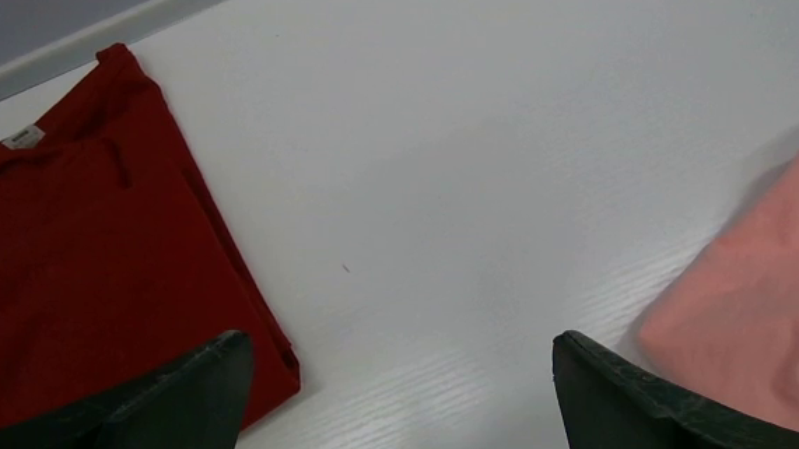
What direction, left or right, puts the gripper in line with the dark red t-shirt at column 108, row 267?
left
how far do I still have to push forward to be even with the dark red t-shirt
Use cm.
14.1
To get my fingers lined up with the pink cloth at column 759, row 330, which way and how far do I move sideways (cm)? Use signs: + is right.
18.9
